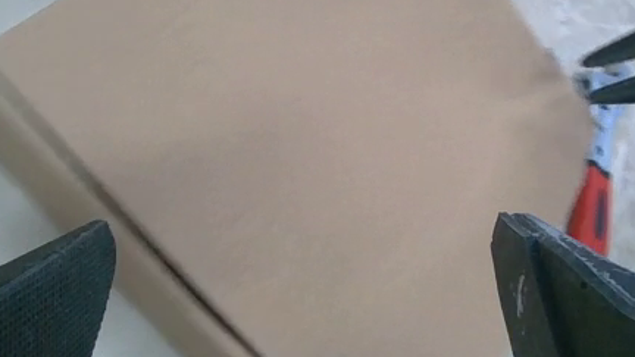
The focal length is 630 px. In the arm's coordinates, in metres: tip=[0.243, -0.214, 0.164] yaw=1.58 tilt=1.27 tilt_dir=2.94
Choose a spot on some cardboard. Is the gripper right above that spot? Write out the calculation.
Cardboard: at (287, 100)
Where the gripper would land: (167, 269)
Gap right in the picture ≈ 0.044 m
Gap up in the picture ≈ 0.074 m
Picture right, in the arm's axes = (cos(yaw), sin(yaw)) = (cos(1.58), sin(1.58)) = (-0.009, 1.000)
Picture up, in the arm's axes = (-sin(yaw), cos(yaw)) = (-1.000, -0.009)
Move = gap right × picture right + gap up × picture up = 0.044 × (-0.009, 1.000) + 0.074 × (-1.000, -0.009) = (-0.074, 0.043) m
New position = tip + move = (0.243, -0.214) + (-0.074, 0.043) = (0.169, -0.171) m
Distance to move = √((-0.074)² + 0.043²) = 0.086 m
Lined up (within 0.02 m)? 0.086 ≥ 0.02, so no
